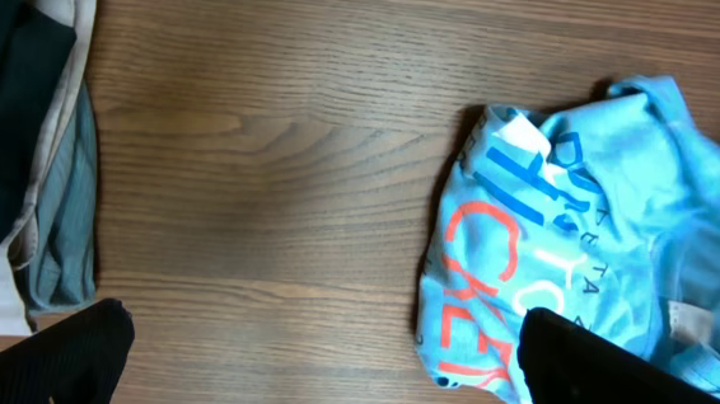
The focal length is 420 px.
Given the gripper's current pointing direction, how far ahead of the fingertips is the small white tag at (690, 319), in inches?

6 in along the approach axis.

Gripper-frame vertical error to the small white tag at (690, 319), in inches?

Move 6 in down.

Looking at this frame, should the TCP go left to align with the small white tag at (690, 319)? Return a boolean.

false

